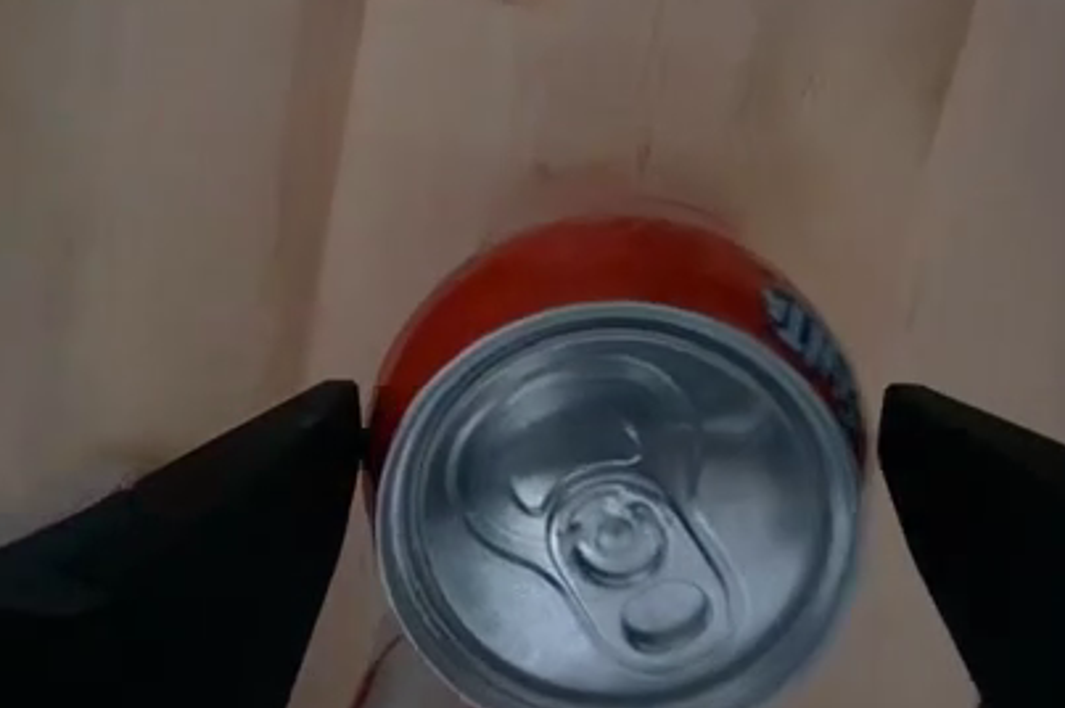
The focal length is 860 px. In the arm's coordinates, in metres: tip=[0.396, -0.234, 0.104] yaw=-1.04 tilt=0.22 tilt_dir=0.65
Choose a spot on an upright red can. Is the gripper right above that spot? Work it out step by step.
Upright red can: pixel (611, 534)
Spot straight below the gripper: (629, 426)
Error right in the image ≈ -0.002 m
Error up in the image ≈ -0.008 m
Image right, in the arm's axes = (cos(yaw), sin(yaw)) = (cos(-1.04), sin(-1.04)) = (0.506, -0.862)
Image up, in the arm's axes = (-sin(yaw), cos(yaw)) = (0.862, 0.506)
Move = error right * image right + error up * image up = -0.002 * (0.506, -0.862) + (-0.008) * (0.862, 0.506) = (-0.008, -0.002) m
Target = tip + move = (0.396, -0.234) + (-0.008, -0.002) = (0.388, -0.236) m
Length of the move = sqrt((-0.008)^2 + (-0.002)^2) = 0.008 m
Lined up (within 0.02 m)? 0.008 < 0.02, so yes
